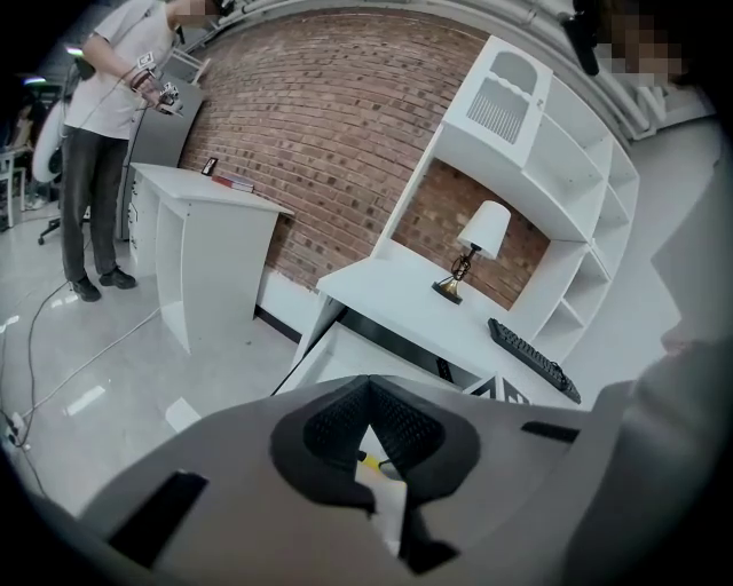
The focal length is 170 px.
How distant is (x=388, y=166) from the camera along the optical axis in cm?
72.0

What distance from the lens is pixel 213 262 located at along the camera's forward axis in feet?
1.821

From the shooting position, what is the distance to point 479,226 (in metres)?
0.502

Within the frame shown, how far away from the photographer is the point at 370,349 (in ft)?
1.169

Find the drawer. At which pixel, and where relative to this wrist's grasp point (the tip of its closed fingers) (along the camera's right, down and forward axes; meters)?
(345, 365), offset (-0.058, 0.115, 0.268)

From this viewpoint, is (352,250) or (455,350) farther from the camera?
(352,250)

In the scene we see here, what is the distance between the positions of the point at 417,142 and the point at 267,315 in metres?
1.345

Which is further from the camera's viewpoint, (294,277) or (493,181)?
(294,277)

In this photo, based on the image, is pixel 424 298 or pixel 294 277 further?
pixel 294 277

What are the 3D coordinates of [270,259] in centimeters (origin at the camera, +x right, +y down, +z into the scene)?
(-59.7, -20.7, 98.8)

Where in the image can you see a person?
(101, 139)

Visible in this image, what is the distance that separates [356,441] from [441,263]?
33.22 inches

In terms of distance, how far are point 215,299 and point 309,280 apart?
1.640 feet

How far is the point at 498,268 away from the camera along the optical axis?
750 mm

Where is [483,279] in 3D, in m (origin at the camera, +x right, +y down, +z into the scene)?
(0.593, -0.064, 0.782)

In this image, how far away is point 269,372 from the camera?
0.854 meters

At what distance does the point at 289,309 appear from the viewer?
1.064m

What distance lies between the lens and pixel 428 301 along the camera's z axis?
0.419 m

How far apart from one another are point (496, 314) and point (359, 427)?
0.912 metres
